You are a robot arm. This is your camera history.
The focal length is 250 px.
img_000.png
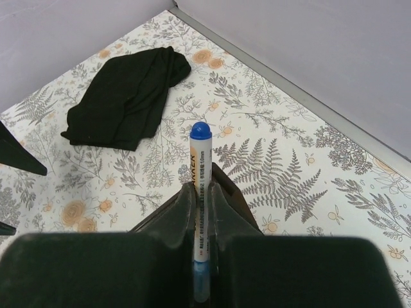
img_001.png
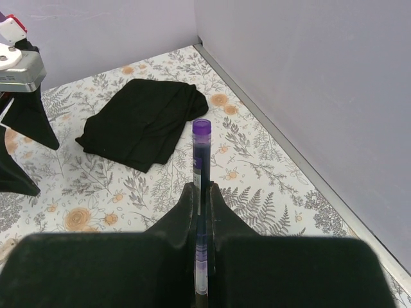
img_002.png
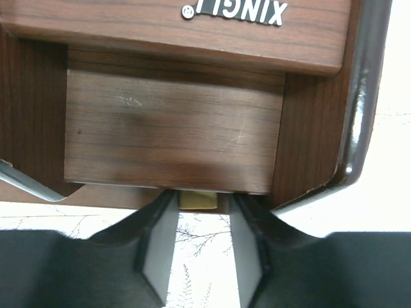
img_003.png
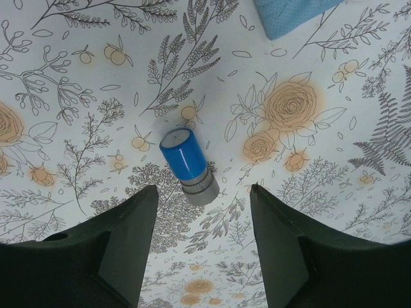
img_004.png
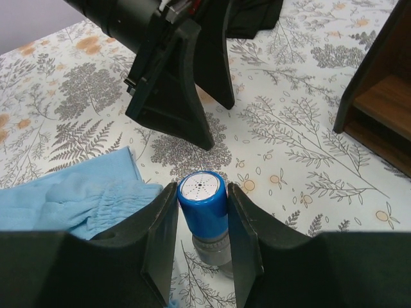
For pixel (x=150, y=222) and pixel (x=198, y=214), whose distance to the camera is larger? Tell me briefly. Pixel (x=198, y=214) is more distant.
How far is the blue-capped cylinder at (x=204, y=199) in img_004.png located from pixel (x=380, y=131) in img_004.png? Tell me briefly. roughly 19.4 centimeters
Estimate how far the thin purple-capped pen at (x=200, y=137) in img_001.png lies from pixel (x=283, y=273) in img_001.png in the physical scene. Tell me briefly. My estimate is 9.9 centimeters.
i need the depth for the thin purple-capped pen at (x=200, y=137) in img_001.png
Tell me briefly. 12.6 centimeters, roughly.
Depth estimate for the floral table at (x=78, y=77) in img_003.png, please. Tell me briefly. About 16.8 centimeters.
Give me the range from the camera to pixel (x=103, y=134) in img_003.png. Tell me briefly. Close to 19.5 centimeters.
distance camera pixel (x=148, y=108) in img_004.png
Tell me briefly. It's roughly 21.3 centimeters from the lens.
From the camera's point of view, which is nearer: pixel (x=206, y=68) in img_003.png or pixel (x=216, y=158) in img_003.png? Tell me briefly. Closer: pixel (x=206, y=68) in img_003.png
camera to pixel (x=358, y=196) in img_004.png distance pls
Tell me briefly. Estimated at 21.1 centimeters.
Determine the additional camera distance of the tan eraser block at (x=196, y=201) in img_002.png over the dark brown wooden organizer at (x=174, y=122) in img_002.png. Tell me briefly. That's about 3.1 centimeters.
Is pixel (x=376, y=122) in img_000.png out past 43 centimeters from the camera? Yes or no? no
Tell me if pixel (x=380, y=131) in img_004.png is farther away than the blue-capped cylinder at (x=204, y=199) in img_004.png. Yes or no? yes
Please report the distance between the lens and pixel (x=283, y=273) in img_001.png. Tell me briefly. 3.1 centimeters, roughly.
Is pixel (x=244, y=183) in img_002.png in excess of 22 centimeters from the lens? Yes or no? no
